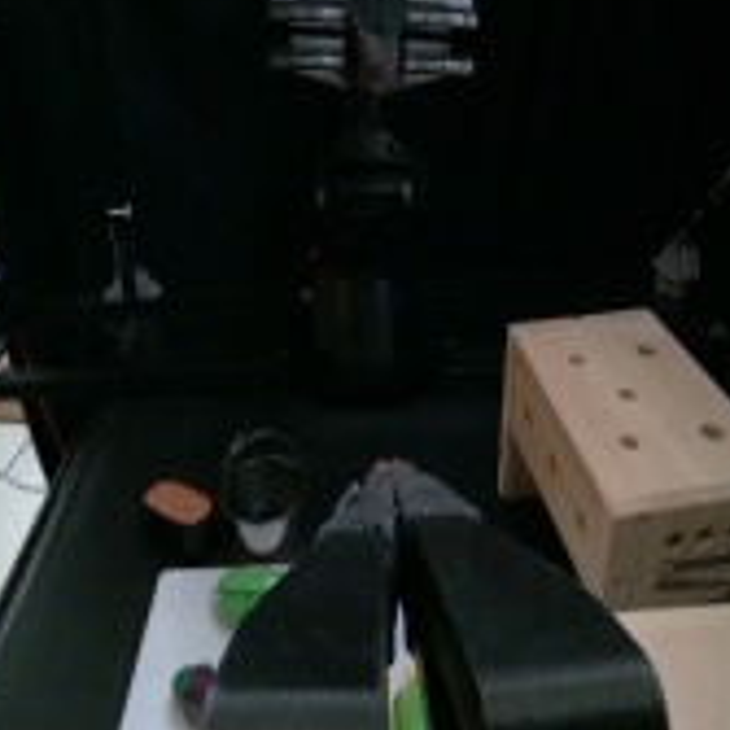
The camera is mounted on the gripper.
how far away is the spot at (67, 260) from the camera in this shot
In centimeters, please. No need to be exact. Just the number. 84
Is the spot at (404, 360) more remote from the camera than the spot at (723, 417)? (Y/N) Y
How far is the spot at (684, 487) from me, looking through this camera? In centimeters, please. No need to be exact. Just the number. 43
